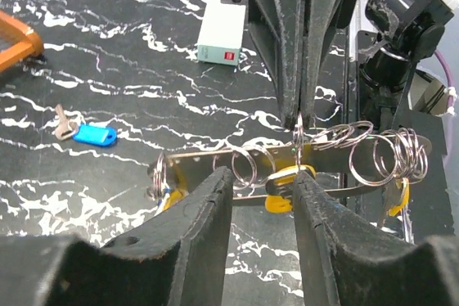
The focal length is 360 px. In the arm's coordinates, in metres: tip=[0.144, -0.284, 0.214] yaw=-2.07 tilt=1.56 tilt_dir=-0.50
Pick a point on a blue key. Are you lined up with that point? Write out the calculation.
Blue key: pixel (93, 135)
Spot straight below the gripper: (231, 299)
Error right in the image ~ -0.159 m
Error up in the image ~ 0.156 m
Image right, in the arm's axes = (cos(yaw), sin(yaw)) = (cos(-2.07), sin(-2.07)) = (-0.479, -0.878)
Image up, in the arm's axes = (-sin(yaw), cos(yaw)) = (0.878, -0.479)
Move = error right * image right + error up * image up = -0.159 * (-0.479, -0.878) + 0.156 * (0.878, -0.479) = (0.213, 0.065) m
New position = tip + move = (0.144, -0.284) + (0.213, 0.065) = (0.357, -0.219) m
Distance to move = sqrt(0.213**2 + 0.065**2) = 0.223 m
Lined up (within 0.02 m)? 0.223 >= 0.02, so no
